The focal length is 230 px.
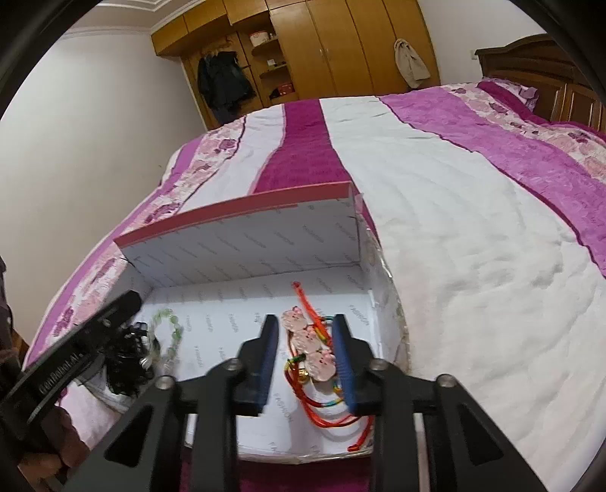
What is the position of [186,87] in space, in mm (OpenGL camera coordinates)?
(-1545, 2316, -2133)

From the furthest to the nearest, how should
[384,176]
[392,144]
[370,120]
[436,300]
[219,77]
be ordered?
[219,77] > [370,120] > [392,144] > [384,176] > [436,300]

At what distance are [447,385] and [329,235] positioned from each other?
0.140m

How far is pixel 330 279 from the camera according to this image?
198 millimetres

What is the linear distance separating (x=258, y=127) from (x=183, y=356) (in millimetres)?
1028

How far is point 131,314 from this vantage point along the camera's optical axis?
129mm

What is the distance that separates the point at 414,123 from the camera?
24.27 inches

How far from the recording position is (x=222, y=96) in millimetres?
2200

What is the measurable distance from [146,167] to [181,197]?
1.754 metres

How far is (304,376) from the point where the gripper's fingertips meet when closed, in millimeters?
35

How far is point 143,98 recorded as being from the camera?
58.58 inches

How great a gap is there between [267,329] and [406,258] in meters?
0.137

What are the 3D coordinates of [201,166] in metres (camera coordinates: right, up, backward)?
(-0.406, 0.381, -0.804)

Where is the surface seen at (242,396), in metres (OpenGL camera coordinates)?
(-0.020, -0.043, -0.064)

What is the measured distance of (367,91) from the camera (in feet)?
5.951

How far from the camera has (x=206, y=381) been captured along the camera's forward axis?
2.53 inches

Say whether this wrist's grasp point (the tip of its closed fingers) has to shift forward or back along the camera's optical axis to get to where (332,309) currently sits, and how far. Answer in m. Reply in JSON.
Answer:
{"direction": "forward", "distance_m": 0.045}

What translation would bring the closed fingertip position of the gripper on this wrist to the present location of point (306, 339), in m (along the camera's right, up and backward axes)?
(0.001, -0.015, -0.020)

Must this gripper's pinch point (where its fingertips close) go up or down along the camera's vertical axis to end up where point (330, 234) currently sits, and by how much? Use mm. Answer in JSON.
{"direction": "up", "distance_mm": 58}

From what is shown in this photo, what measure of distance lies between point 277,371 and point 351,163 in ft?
1.250

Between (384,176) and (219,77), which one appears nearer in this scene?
(384,176)

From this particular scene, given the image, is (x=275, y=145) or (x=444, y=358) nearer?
(x=444, y=358)

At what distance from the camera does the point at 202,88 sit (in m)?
2.154

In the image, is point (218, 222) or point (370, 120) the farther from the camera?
point (370, 120)

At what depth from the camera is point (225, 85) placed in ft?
6.927

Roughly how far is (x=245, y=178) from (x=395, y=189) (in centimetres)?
34.4

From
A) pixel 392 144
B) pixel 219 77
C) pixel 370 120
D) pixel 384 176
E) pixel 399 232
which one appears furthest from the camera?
pixel 219 77
